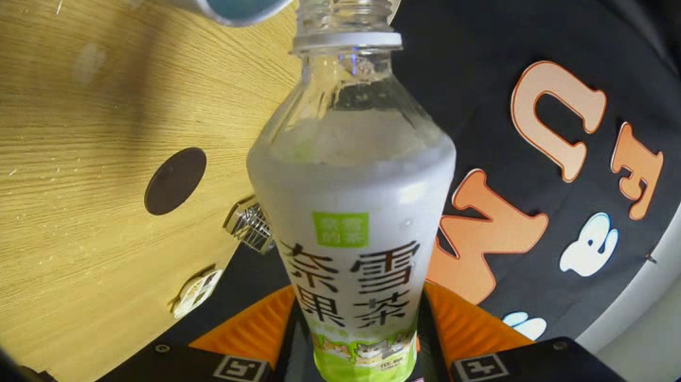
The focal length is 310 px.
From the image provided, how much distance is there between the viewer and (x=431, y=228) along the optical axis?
0.090m

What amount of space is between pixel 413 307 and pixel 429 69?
725 mm

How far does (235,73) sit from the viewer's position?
358 mm

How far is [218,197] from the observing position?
581 millimetres

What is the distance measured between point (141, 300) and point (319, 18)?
0.670 m

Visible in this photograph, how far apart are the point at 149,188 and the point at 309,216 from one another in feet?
1.205

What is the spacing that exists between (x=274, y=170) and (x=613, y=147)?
106.4 cm

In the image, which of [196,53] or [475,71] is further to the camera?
[475,71]

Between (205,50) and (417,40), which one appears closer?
(205,50)

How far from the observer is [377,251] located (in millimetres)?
83

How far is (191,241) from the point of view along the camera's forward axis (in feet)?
1.929

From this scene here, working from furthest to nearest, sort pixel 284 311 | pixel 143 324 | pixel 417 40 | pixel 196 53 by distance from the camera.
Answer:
pixel 417 40
pixel 143 324
pixel 196 53
pixel 284 311

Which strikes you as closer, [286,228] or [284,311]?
[286,228]

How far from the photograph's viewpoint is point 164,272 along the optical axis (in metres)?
0.545

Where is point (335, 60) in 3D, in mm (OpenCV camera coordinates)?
(-2, -39, 75)

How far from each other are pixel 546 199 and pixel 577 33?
2.007ft

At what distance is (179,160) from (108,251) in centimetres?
18.5

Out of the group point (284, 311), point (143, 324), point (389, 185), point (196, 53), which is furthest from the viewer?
point (143, 324)

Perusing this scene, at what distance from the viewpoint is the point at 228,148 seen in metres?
0.495

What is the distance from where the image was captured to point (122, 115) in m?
0.235

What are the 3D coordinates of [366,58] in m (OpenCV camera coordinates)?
(0.006, -0.040, 0.075)

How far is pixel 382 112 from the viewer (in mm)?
78

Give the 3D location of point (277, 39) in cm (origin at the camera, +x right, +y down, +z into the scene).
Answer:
(-9.5, -24.3, 38.5)
